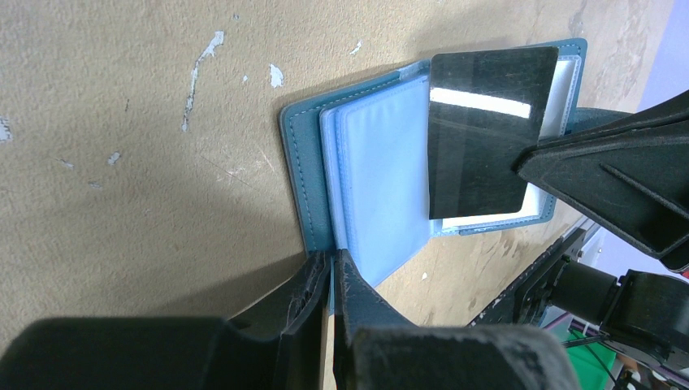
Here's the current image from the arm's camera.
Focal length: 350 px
[request] If a caption for this image read 'the wallet is on the right, the card located at column 487, row 134 is on the left', would the caption contain an error?
[reply] Yes
[request] Measuring each object's horizontal distance from the right edge of the image, which is farther, the wallet or the card located at column 487, row 134?
[reply] The wallet
